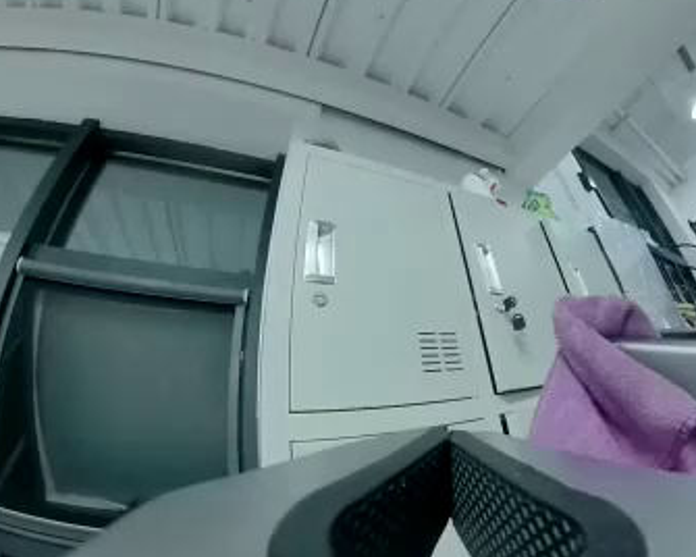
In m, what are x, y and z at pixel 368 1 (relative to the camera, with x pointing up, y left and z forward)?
(1.164, -0.002, 1.083)

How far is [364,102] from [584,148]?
13.743ft

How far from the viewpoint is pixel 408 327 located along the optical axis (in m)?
0.439

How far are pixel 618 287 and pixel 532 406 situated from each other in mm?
570

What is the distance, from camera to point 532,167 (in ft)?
4.859

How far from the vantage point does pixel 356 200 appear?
0.532m

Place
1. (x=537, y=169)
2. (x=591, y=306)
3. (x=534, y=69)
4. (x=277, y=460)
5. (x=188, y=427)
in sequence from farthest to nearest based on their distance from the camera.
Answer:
(x=537, y=169) → (x=534, y=69) → (x=188, y=427) → (x=277, y=460) → (x=591, y=306)

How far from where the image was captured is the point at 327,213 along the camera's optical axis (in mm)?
501

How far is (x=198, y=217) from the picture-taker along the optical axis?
1.421m

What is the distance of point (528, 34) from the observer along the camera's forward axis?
42.25 inches

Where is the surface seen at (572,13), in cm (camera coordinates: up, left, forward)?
(127.3, -93.6, 92.2)

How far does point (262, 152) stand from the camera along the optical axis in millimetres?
1479

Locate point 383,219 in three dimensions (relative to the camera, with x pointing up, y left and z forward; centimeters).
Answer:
(10.0, -5.7, 52.8)

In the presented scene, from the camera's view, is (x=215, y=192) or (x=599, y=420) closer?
(x=599, y=420)

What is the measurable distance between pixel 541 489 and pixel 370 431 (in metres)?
0.327

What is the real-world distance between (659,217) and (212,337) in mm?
6486

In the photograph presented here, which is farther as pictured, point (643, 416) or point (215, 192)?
point (215, 192)

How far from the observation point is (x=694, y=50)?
1.844m

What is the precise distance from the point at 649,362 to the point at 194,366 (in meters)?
1.159

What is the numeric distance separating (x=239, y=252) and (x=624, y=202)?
502.9 centimetres

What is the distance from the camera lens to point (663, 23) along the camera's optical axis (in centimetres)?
64.6

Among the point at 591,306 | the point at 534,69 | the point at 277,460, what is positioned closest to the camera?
the point at 591,306

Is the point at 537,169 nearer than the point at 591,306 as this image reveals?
No
